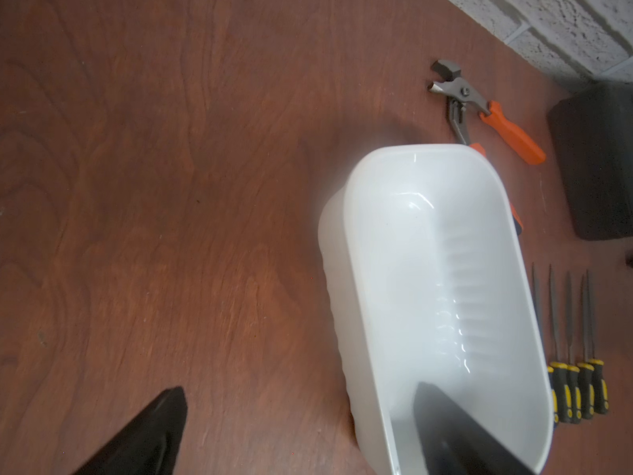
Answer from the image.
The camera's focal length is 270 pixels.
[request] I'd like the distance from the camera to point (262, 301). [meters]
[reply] 0.204 m.
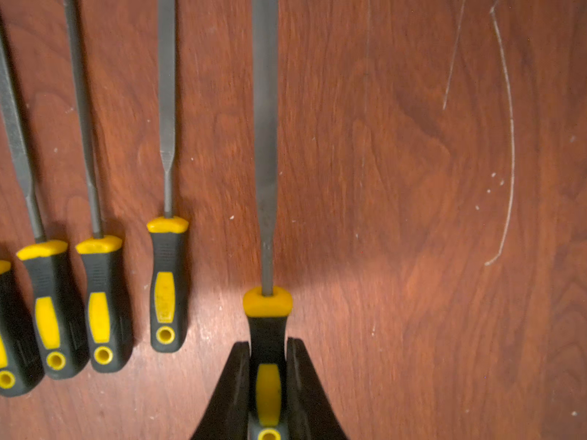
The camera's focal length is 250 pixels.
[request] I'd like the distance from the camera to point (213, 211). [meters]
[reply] 0.116 m.
